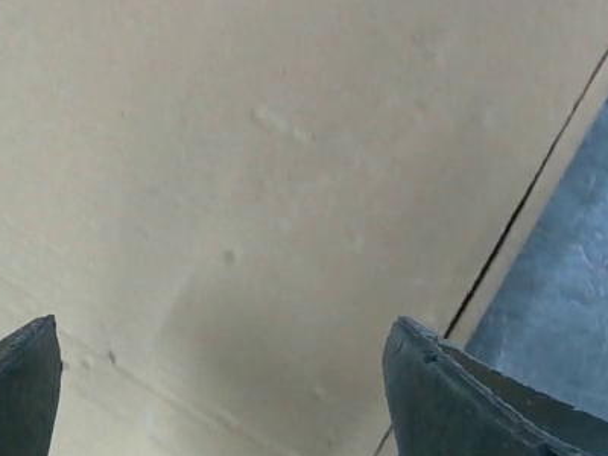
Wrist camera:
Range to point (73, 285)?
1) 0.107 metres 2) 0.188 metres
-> 2
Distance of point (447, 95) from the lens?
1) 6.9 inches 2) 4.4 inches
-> 1
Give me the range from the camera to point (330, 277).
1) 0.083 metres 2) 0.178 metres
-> 2
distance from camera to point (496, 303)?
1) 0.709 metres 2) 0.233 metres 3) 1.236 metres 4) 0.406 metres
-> 2
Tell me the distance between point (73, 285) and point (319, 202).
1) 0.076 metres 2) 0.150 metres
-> 1
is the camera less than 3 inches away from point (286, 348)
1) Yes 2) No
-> 2
